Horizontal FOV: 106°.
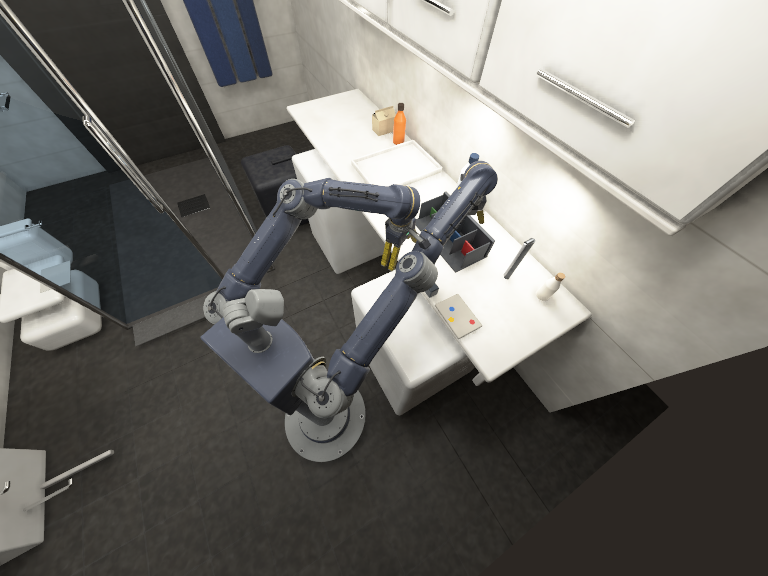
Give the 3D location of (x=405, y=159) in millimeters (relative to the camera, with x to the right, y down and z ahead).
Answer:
(147, -880, 1979)

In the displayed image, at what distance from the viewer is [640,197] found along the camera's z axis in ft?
3.019

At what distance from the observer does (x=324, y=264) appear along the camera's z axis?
8.729 ft

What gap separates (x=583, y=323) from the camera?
4.816 feet

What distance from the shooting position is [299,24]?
303.6 cm

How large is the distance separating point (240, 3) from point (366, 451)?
4008 mm

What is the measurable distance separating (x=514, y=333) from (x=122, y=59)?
4.028 metres

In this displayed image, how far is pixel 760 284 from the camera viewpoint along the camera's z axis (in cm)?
85.7

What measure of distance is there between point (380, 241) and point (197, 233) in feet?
5.879

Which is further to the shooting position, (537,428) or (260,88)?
(260,88)

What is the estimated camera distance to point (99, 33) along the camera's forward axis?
2.487 metres

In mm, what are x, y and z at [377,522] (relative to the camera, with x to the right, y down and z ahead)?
(-38, 1376, 1697)

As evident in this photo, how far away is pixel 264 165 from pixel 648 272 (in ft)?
8.691

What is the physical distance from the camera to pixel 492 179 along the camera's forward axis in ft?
2.792

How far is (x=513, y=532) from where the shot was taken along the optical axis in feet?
5.533

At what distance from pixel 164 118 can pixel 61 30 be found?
85.5 cm

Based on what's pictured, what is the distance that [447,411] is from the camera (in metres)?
2.023

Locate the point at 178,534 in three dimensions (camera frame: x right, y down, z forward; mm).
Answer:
(-1173, 1407, 1650)

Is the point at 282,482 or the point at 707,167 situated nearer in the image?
the point at 707,167

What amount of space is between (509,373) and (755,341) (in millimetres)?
1359

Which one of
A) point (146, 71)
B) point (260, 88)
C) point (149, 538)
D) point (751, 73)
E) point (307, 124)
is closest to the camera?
point (751, 73)

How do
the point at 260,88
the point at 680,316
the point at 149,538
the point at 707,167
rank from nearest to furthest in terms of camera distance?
1. the point at 707,167
2. the point at 680,316
3. the point at 149,538
4. the point at 260,88

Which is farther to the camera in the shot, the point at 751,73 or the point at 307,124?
the point at 307,124
